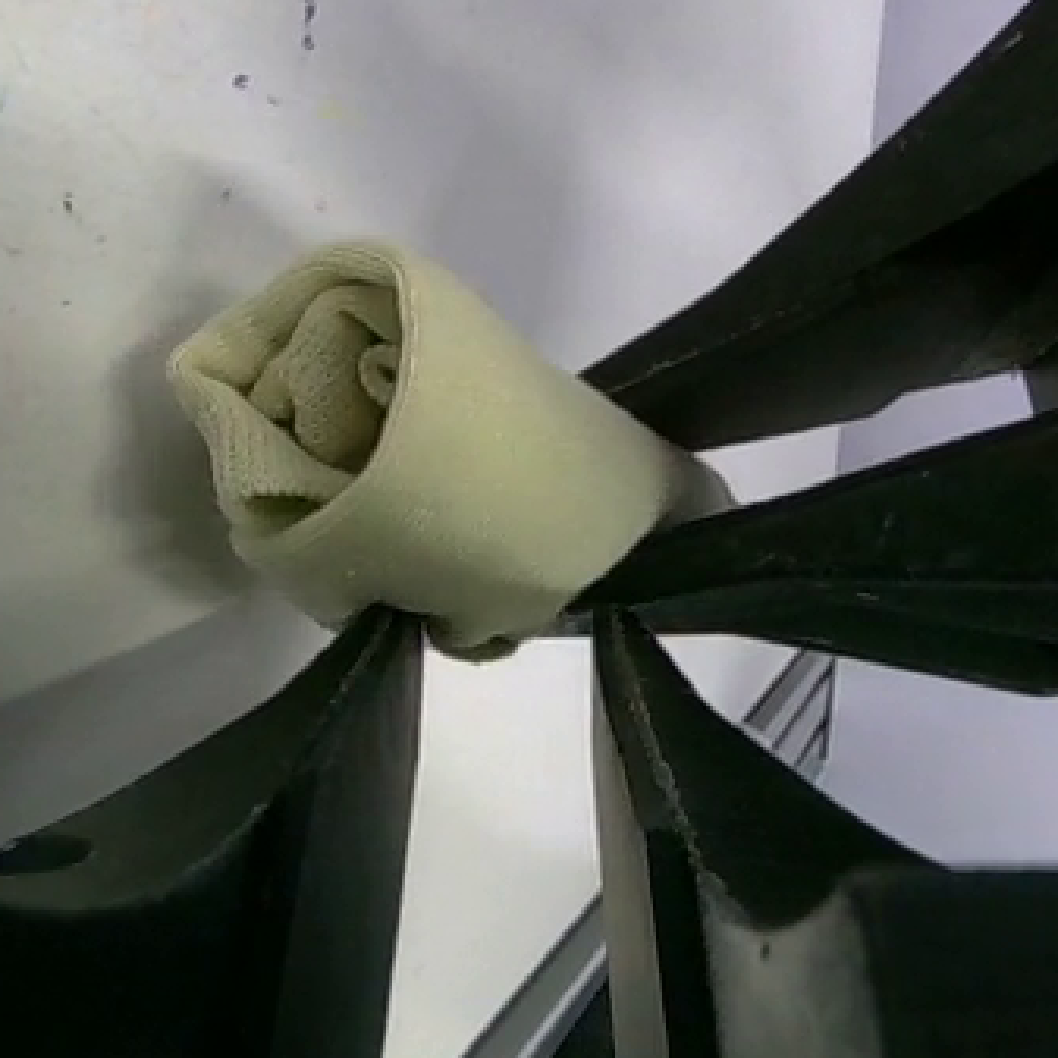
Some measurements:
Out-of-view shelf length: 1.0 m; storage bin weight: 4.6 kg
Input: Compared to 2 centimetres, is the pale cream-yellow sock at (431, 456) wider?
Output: Yes.
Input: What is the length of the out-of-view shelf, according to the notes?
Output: The out-of-view shelf is 1.0 m long.
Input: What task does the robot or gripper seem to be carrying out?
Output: It seems to be grasping a rolled-up piece of fabric with its dark fingers.
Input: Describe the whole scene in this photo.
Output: A rolled-up, pale yellowish knitted item sits among several dark gripper fingers. Behind it is a whitish surface with a few small dark marks, and some grey metallic strips show near the bottom and right.
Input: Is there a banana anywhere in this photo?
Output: No, there is no banana in the photo.
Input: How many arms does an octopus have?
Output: Eight arms
